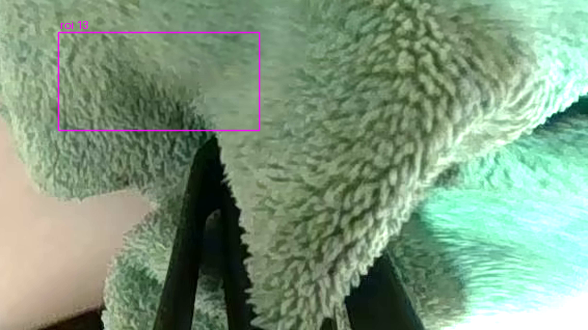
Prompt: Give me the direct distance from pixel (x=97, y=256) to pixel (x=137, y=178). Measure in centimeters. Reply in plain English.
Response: Looks like 4 cm.

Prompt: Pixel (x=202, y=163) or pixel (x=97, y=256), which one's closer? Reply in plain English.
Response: Pretty sure it's pixel (x=202, y=163).

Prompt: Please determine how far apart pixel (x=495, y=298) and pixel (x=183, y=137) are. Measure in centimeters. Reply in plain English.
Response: Somewhere around 7 cm.

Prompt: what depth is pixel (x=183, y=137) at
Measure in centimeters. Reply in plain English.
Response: The depth is 13 cm.

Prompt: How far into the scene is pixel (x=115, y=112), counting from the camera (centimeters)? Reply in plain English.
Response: 13 cm or so.

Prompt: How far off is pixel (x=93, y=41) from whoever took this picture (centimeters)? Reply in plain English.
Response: Pixel (x=93, y=41) sits about 12 cm away.

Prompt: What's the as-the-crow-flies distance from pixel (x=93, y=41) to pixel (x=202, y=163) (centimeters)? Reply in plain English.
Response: 3 cm or so.

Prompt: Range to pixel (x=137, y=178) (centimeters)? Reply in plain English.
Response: Depth: 13 cm.

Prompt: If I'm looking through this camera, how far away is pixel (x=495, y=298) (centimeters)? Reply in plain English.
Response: Maybe 14 cm.

